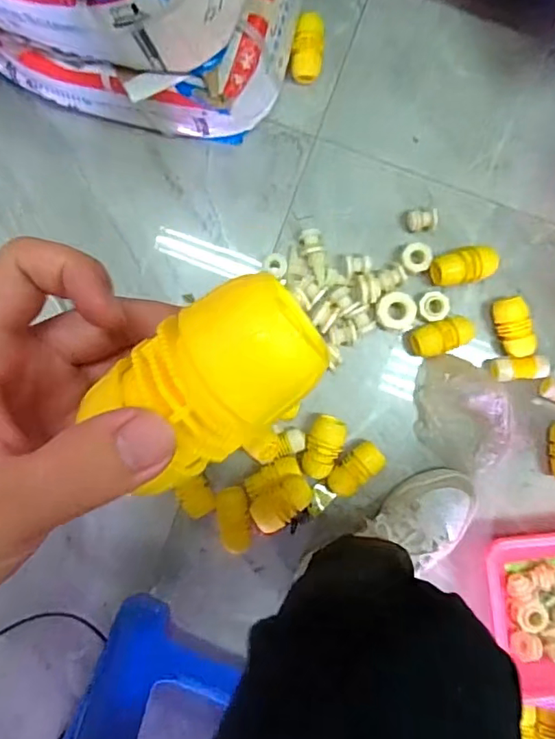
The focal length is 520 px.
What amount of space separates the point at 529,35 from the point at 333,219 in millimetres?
362

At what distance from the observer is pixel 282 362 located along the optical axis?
5.54 inches

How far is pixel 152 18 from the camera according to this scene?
48.7 centimetres

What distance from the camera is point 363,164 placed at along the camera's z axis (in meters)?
0.71

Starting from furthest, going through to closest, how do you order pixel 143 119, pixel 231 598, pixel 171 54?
pixel 231 598
pixel 143 119
pixel 171 54

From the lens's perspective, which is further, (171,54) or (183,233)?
(183,233)

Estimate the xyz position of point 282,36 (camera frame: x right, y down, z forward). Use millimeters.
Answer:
(6, -410, 616)

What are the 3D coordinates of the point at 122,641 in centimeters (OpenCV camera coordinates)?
(-19.2, 33.6, 65.8)

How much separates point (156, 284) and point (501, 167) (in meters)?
0.50

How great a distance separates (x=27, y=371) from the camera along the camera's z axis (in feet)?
0.55

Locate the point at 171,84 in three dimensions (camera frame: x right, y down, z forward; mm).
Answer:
(-123, -330, 580)

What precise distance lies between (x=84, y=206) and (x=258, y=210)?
24.3 cm

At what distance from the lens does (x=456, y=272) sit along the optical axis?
679mm

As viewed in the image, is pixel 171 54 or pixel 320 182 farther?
pixel 320 182

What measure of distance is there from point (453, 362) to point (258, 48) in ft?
1.52

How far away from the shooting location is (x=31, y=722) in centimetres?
74.7

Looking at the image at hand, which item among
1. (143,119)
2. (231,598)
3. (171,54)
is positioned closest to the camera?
(171,54)

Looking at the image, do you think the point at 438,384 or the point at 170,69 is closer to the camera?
the point at 170,69

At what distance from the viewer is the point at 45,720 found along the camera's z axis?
2.476ft

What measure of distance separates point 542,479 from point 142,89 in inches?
28.08

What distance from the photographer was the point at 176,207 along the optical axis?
0.71m

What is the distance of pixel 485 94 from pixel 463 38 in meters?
0.08

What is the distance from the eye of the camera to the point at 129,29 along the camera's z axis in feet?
1.62
